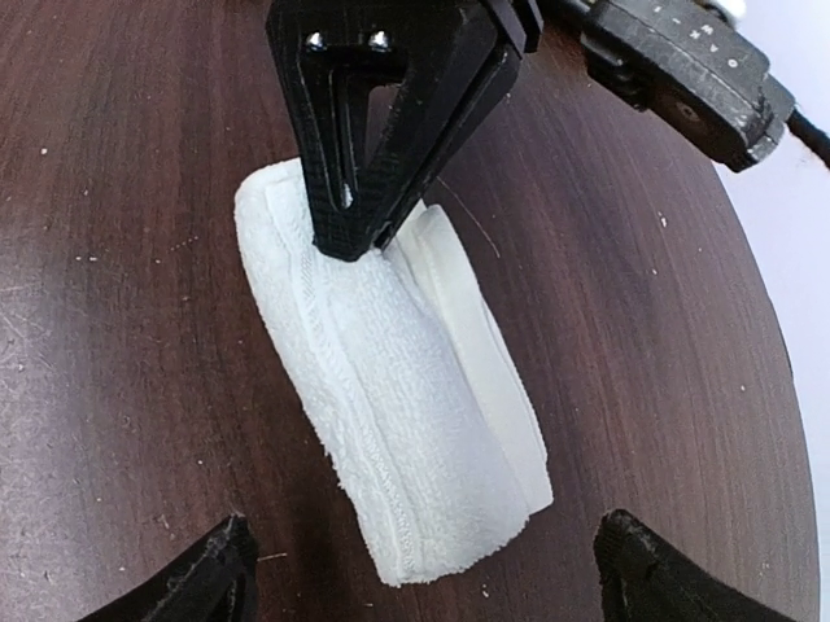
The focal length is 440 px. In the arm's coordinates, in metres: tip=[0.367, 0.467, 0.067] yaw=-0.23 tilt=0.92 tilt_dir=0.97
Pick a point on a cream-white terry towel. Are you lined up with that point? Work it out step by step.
Cream-white terry towel: pixel (387, 337)
Where the gripper would land if lowered vertically: (428, 543)
Offset right in the image ≈ -0.010 m
Offset up in the image ≈ 0.050 m
Image right, in the arm's axes = (cos(yaw), sin(yaw)) = (cos(-0.23), sin(-0.23)) = (0.974, -0.228)
Image up, in the arm's axes = (-sin(yaw), cos(yaw)) = (0.228, 0.974)
Move = offset right × image right + offset up × image up = -0.010 × (0.974, -0.228) + 0.050 × (0.228, 0.974) = (0.002, 0.051) m
New position = tip + move = (0.367, 0.467) + (0.002, 0.051) = (0.369, 0.518) m
Distance to move = √(0.002² + 0.051²) = 0.051 m
Lined up (within 0.02 m)? 0.051 ≥ 0.02, so no
